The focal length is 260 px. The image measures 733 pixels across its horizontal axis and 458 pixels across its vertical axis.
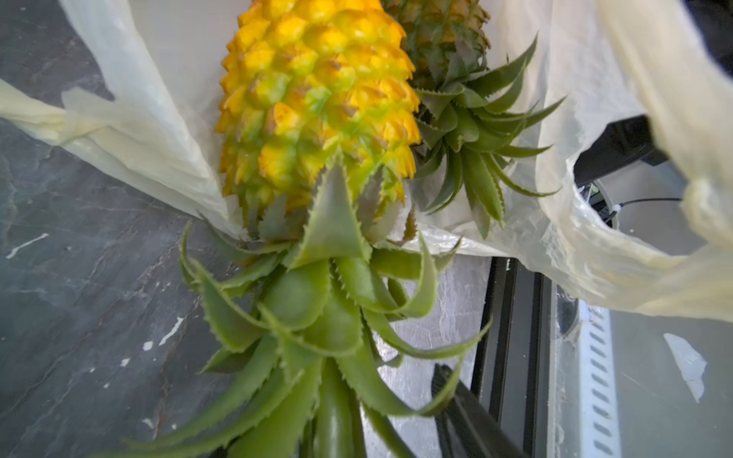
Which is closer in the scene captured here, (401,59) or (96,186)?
(401,59)

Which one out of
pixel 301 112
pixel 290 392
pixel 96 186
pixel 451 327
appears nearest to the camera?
pixel 290 392

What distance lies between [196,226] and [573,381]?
0.945 ft

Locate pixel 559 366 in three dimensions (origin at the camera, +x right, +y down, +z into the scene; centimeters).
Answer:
(15.3, 9.9, 20.0)

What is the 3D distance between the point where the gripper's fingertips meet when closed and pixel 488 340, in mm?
133

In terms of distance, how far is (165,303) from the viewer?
129mm

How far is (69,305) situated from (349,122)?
148mm

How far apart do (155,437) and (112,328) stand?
5.0cm

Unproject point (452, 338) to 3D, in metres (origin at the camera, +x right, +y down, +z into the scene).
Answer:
(0.062, 0.070, 0.179)

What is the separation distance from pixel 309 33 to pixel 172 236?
12.0cm

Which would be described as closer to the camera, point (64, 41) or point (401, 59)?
point (401, 59)

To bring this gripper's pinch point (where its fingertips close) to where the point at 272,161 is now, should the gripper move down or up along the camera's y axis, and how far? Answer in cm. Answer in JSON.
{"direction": "up", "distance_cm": 7.3}

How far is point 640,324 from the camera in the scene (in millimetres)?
252

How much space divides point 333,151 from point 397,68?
0.142 feet

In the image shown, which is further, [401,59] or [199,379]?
[199,379]

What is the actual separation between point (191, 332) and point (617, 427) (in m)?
0.308

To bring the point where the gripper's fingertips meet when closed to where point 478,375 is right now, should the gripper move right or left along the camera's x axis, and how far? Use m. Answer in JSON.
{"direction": "right", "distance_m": 0.080}

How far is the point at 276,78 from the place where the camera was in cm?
8.9

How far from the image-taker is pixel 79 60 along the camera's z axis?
0.155 metres

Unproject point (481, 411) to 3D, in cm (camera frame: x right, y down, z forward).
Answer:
(3.2, 4.6, 6.9)

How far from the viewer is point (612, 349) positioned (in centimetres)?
22.7

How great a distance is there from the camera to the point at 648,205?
1.143ft

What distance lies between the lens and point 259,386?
0.063 meters

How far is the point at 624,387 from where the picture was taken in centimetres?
21.6

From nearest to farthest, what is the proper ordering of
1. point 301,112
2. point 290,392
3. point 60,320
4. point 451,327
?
point 290,392 → point 301,112 → point 60,320 → point 451,327

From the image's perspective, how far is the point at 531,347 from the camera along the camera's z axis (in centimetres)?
19.9

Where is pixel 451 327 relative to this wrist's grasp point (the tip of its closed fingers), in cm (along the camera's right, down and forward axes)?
(6.2, 1.4, 8.7)
